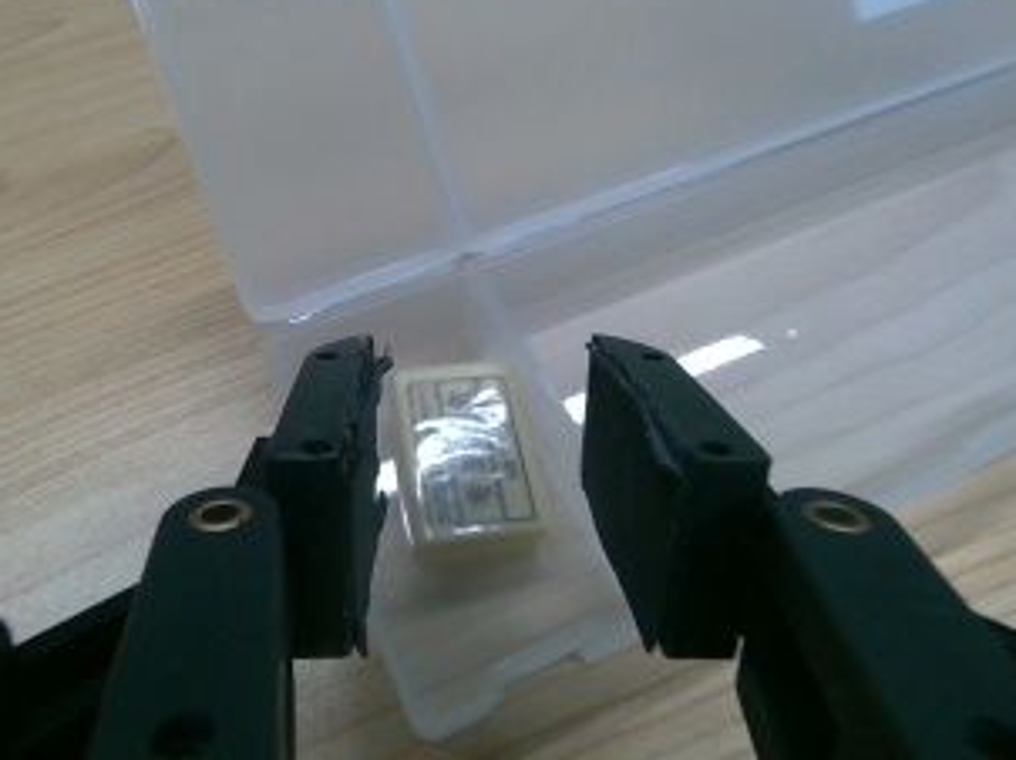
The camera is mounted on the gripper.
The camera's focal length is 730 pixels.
**Question:** What's the spatial distance between the box at (640,156) and the small cream block at (469,462)? (Unit: cm)
**Answer:** 7.5

**Question:** How broad is the small cream block? (Unit: cm)
**Answer:** 2.0

**Question:** In the real world, how long is the small cream block? (Unit: cm)
**Answer:** 3.1

**Question:** Quick one: depth of the small cream block? (Unit: cm)
**Answer:** 12.2

